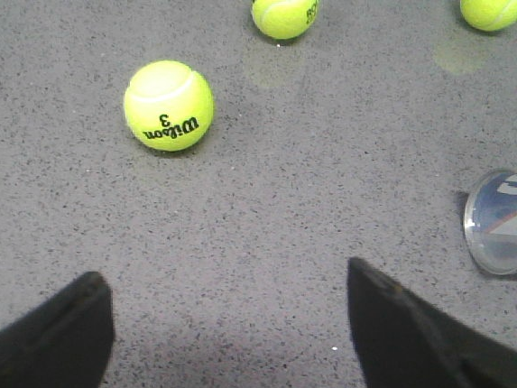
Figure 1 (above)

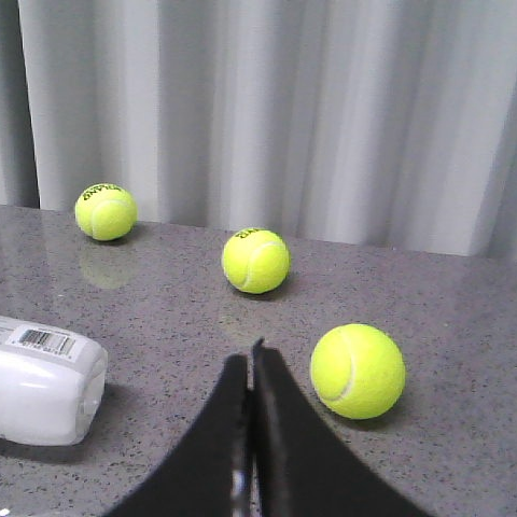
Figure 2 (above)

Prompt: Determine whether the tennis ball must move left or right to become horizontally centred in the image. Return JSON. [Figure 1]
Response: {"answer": "right"}

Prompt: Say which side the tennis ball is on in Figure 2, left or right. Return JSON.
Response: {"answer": "right"}

